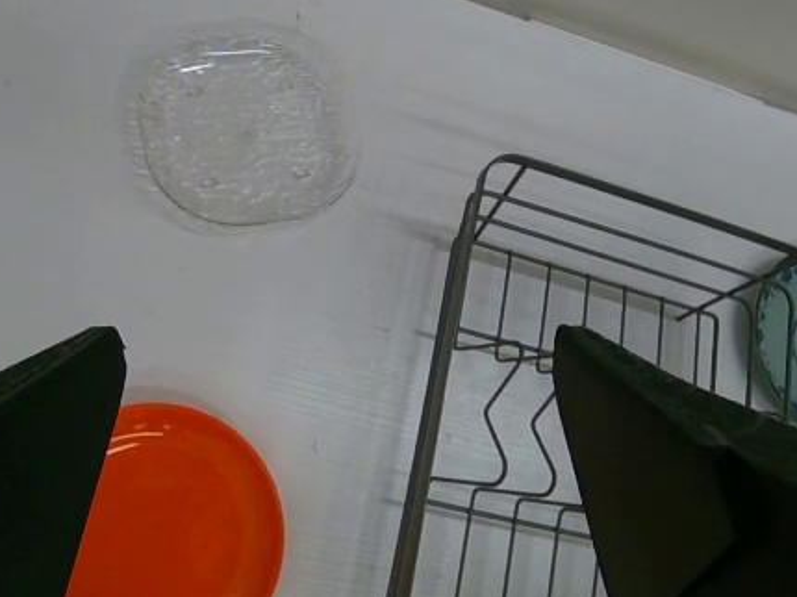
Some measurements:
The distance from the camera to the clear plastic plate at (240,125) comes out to 49.2 centimeters.
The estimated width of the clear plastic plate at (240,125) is 13.9 centimeters.
